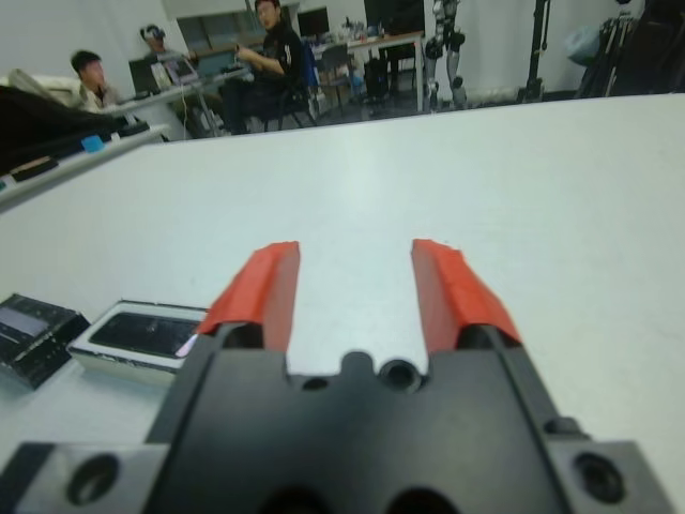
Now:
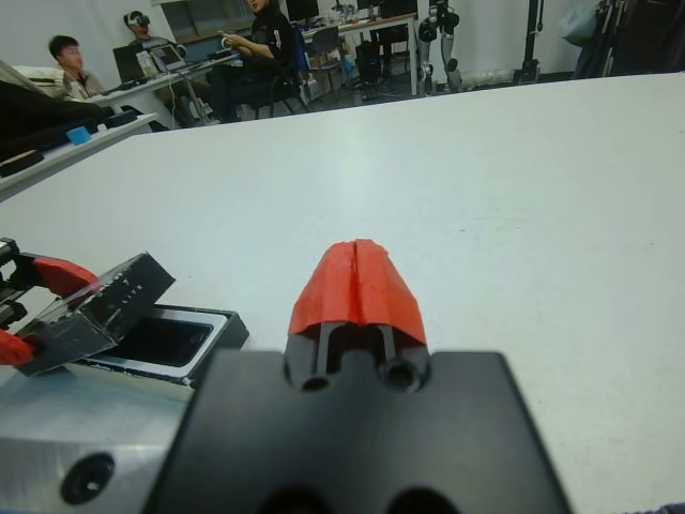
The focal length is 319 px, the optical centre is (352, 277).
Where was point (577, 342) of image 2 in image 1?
[543, 344]
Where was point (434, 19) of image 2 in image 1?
[440, 38]
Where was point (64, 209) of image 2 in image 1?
[77, 214]
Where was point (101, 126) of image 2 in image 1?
[114, 136]
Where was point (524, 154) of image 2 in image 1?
[514, 171]
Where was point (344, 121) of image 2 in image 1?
[346, 136]
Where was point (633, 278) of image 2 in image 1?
[602, 288]
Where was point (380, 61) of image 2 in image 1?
[387, 77]
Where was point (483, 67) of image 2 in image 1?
[488, 85]
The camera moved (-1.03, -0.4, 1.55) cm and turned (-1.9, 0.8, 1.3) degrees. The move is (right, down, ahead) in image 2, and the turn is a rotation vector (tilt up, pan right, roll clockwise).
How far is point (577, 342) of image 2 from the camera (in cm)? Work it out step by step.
Match in image 1: (543, 344)
Lens distortion: small
Corrected for the turn = (543, 344) rotated by (1.9, -0.8, -1.3) degrees = (537, 328)
Shift in x = 537 - 577 = -40 px
Pixels from centre = 537 - 352 = 185 px
Depth = (focal length * move right - pixels from centre * move ahead) / shift = (319 * (-1.03) - 185 * 1.55) / (-40) = (-328.57 - 286.75) / (-40) = -615.32 / (-40) = 15.4 cm
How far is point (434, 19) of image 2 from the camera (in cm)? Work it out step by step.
Match in image 1: (440, 38)
Lens distortion: small
Corrected for the turn = (440, 38) rotated by (1.9, -0.8, -1.3) degrees = (432, 20)
Shift in x = 432 - 434 = -2 px, too small to triangulate
Estimated depth: about 236.0 cm
